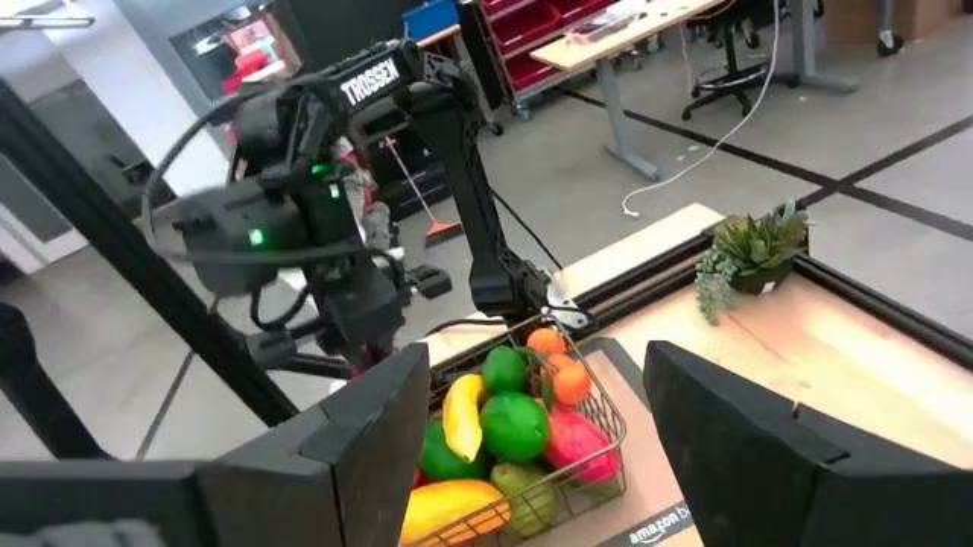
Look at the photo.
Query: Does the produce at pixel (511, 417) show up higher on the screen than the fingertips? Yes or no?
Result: no
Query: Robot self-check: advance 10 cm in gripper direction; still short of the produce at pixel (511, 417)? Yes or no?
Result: yes
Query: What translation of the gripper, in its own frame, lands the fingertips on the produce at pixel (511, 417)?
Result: 1.1 cm to the right; 23.8 cm down; 30.2 cm forward
